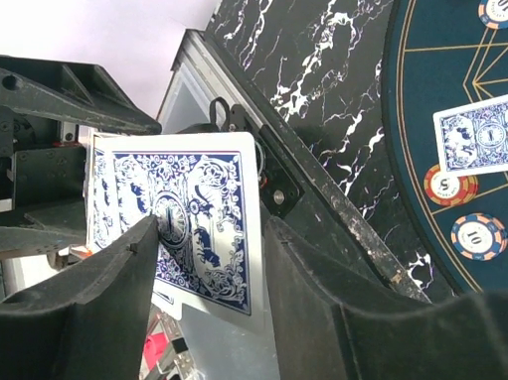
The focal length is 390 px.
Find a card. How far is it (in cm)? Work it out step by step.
Position in the image: (484, 136)
Endpoints: (482, 101), (491, 172)
Span in pixels = sqrt((491 - 482)^2 + (172 - 101)^2) = 72 px
Real span: about 6.3 cm
Depth = focal length * real span / span in pixels = 390 * 6.3 / 72 = 34.1 cm
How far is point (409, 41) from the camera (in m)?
0.395
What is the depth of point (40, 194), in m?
0.264
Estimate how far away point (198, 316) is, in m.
0.782
